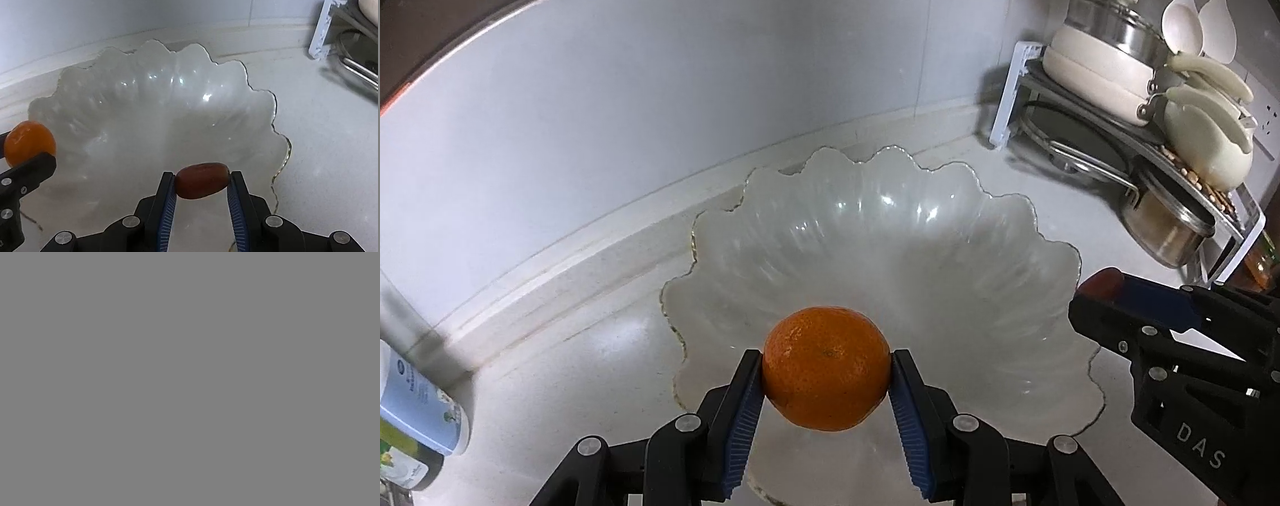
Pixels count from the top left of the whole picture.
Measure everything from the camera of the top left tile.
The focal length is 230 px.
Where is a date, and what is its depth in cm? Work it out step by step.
Location: (202, 181)
Edge pixels: (199, 163), (206, 197)
Size in the image = √((206 − 199)² + (197 − 163)²) = 35 px
True size ≈ 1.8 cm
Depth = focal length × true size ÷ size in the image = 230 × 1.8 ÷ 35 = 11.8 cm
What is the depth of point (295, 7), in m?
0.37
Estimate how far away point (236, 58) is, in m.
0.39
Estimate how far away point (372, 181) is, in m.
0.24
